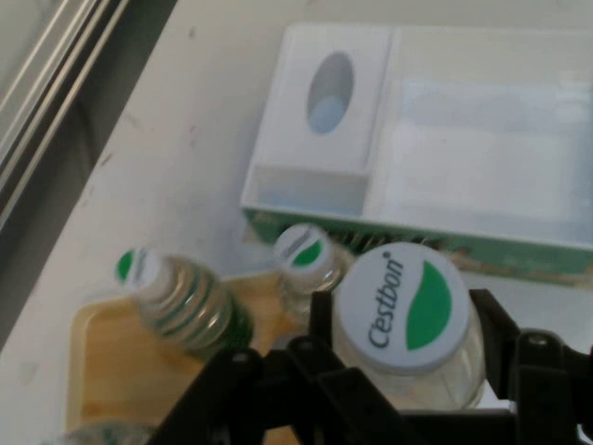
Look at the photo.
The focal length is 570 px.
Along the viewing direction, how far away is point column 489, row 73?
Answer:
Approximately 55 cm.
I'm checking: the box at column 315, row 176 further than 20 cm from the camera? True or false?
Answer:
true
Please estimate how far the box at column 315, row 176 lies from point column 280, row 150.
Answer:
Best guess: 4 cm.
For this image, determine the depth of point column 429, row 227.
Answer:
Close to 43 cm.
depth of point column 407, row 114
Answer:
About 56 cm.
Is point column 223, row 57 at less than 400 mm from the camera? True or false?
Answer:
false
